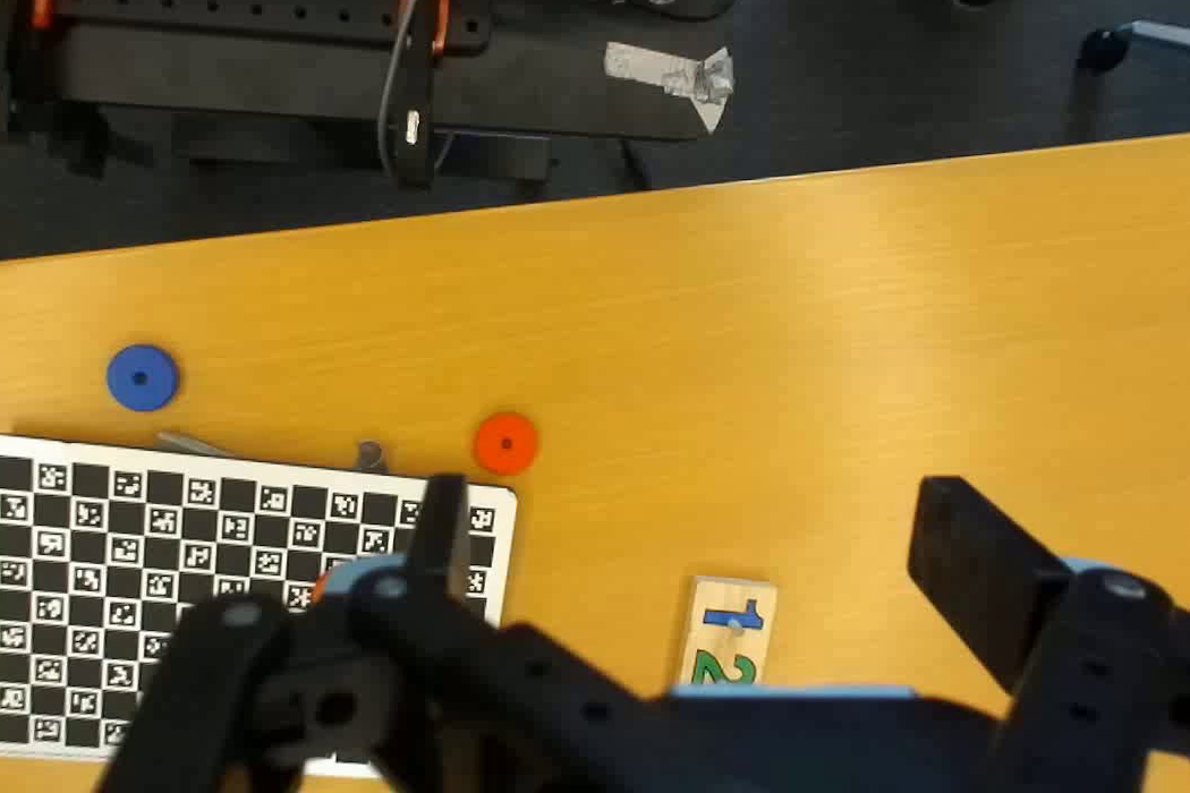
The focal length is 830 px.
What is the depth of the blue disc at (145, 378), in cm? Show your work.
Physical size ≈ 3.9 cm
Edges: (107, 378), (178, 378)
Size in the image = 178 − 107 = 71 px
Distance = focal length × physical size / size in the image = 830 × 3.9 / 71 = 45.6 cm
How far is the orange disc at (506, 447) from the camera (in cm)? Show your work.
Physical size ≈ 3.8 cm
Edges: (506, 412), (506, 475)
Size in the image = 475 − 412 = 63 px
Distance = focal length × physical size / size in the image = 830 × 3.8 / 63 = 50.1 cm
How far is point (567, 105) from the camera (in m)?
0.52
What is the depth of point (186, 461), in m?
0.47
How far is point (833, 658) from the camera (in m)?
0.55
